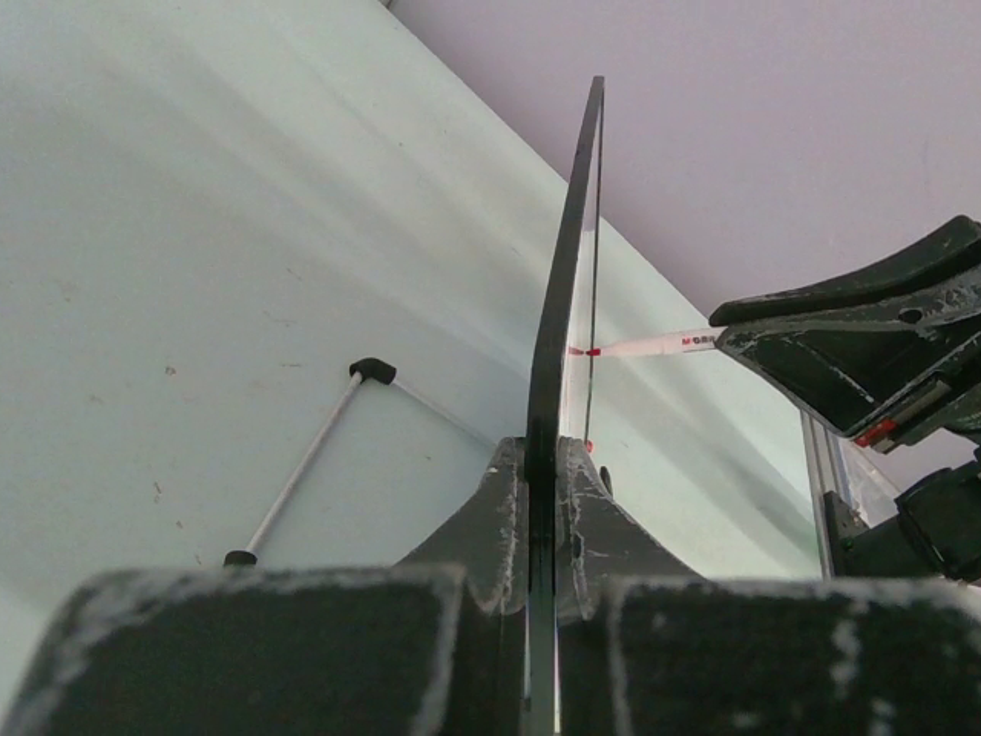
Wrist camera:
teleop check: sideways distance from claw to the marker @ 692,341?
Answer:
Approximately 0.066 metres right.
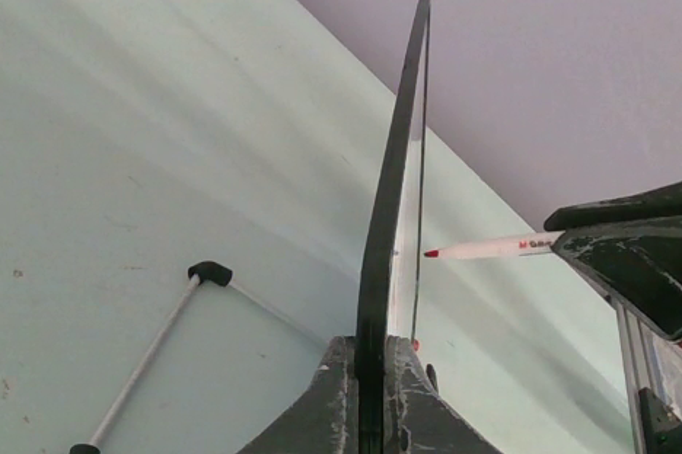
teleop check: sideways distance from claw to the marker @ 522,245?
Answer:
Approximately 0.068 metres right.
